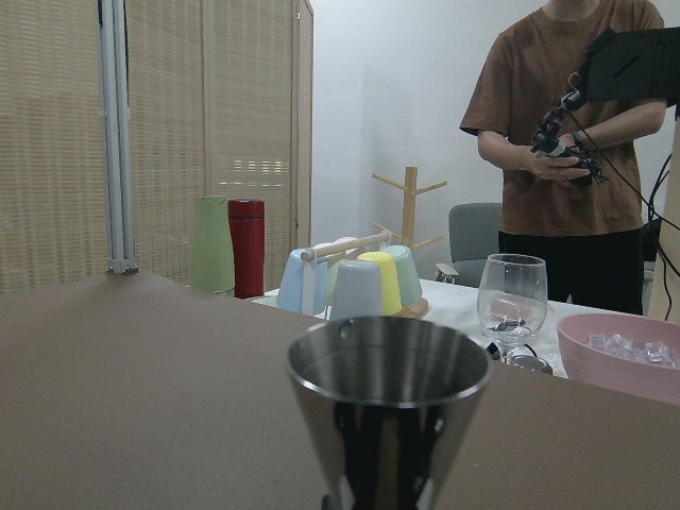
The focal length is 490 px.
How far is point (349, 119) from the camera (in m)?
2.669
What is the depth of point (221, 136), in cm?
164.4
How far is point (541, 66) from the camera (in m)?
1.292
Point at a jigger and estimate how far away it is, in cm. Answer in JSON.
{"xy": [378, 440], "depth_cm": 18.8}
